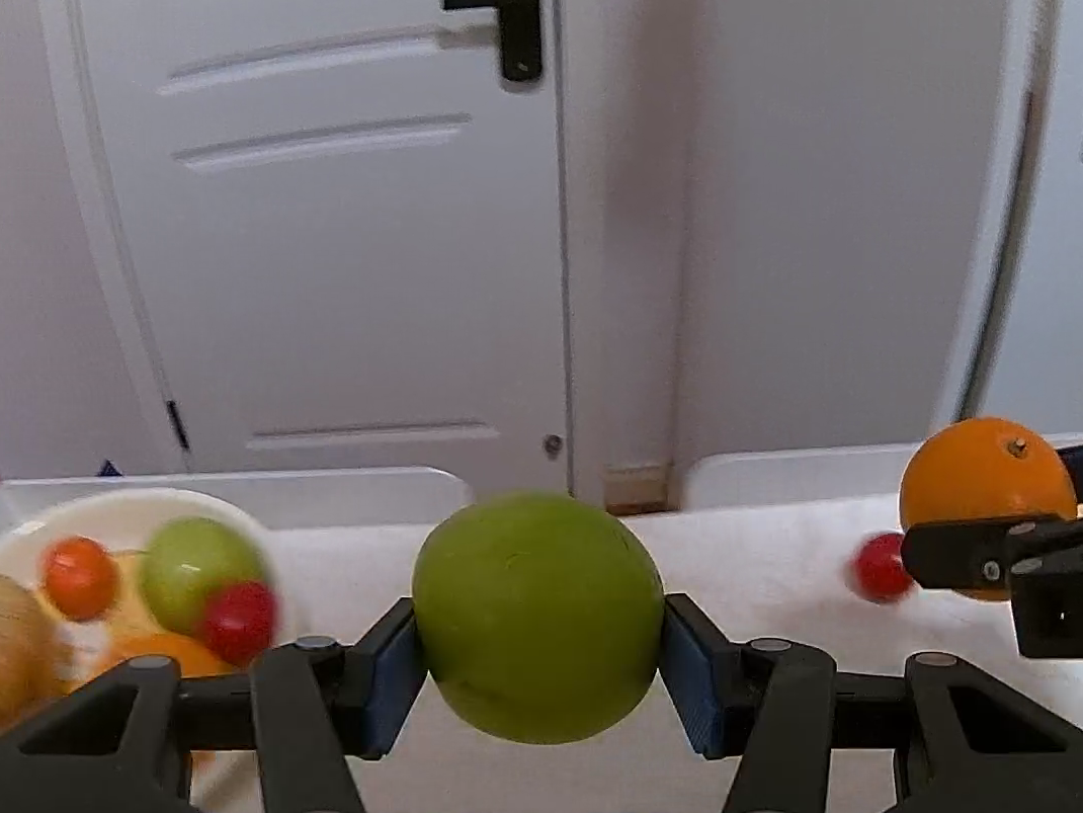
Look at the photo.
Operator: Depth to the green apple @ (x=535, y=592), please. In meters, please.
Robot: 0.125
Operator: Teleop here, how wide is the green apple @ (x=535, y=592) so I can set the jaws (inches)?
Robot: 1.7
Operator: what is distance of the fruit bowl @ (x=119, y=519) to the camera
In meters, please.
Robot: 0.338
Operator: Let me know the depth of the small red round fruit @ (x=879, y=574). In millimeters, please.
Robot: 311
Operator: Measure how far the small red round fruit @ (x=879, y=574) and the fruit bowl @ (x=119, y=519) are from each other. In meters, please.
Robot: 0.366
